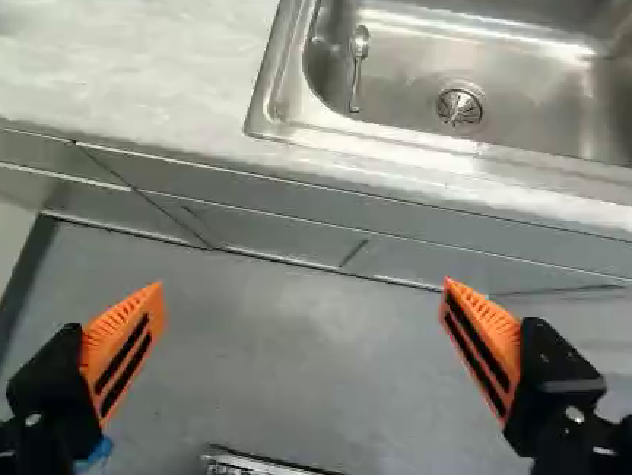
- real distance the point at (526, 146) to the bench at (148, 48): 59.0 centimetres
- the bench at (148, 48) vs the point at (521, 22) closest: The bench at (148, 48)
- viewer distance to the point at (8, 347): 101.6 centimetres
- Euclidean distance the point at (425, 162) to the point at (521, 22): 46.1 centimetres
- depth to the point at (526, 146): 59.2 centimetres
- nearer of the point at (257, 415) and the point at (425, 162): The point at (425, 162)
- distant one of the point at (571, 2), the point at (507, 379): The point at (571, 2)
